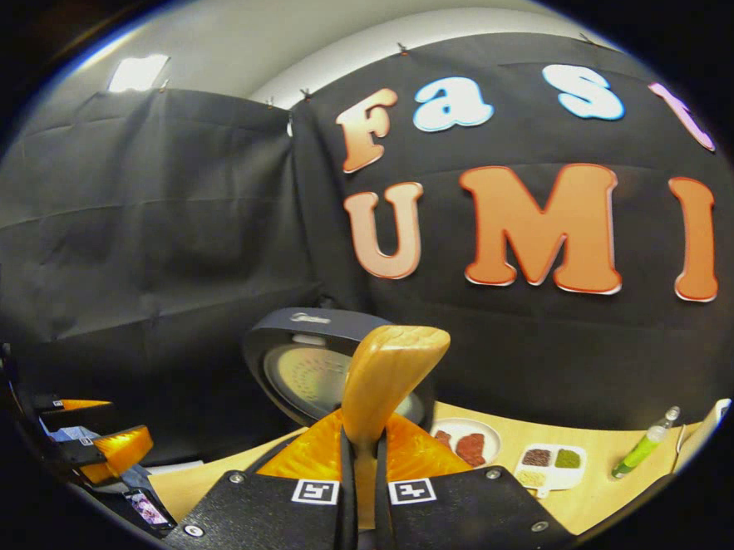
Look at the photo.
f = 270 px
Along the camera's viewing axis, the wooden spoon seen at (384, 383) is 3 in out.
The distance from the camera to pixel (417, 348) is 3 in.
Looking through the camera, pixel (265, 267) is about 37 in away.
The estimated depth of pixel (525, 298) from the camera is 21 in.
